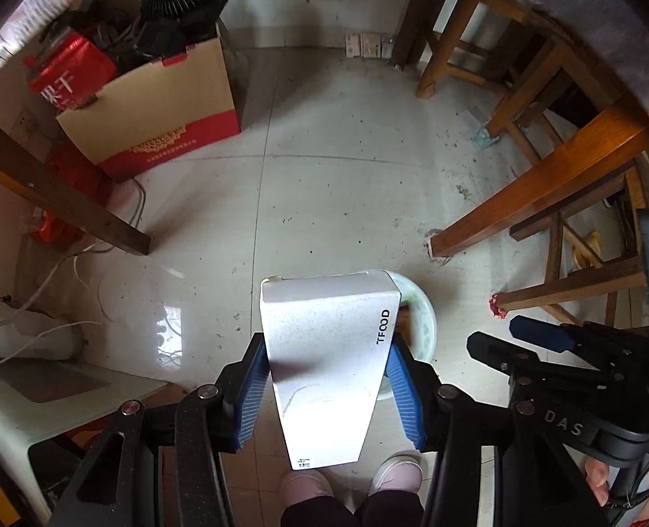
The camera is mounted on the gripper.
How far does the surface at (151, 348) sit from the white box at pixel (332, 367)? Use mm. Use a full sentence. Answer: The 3D distance between the white box at pixel (332, 367) and the surface at (151, 348) comes to 547 mm.
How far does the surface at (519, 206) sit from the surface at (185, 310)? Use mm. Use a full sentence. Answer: The 3D distance between the surface at (185, 310) and the surface at (519, 206) comes to 616 mm.
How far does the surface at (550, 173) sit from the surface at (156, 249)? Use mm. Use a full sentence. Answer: The 3D distance between the surface at (156, 249) and the surface at (550, 173) comes to 715 mm.
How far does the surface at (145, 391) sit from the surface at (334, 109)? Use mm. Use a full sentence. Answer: The 3D distance between the surface at (334, 109) and the surface at (145, 391) comes to 784 mm.
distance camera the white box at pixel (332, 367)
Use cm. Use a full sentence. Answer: The camera sees the white box at pixel (332, 367) at a depth of 10.8 cm.
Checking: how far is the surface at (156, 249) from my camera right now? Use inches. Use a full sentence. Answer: The distance from the camera to the surface at (156, 249) is 20.9 in.
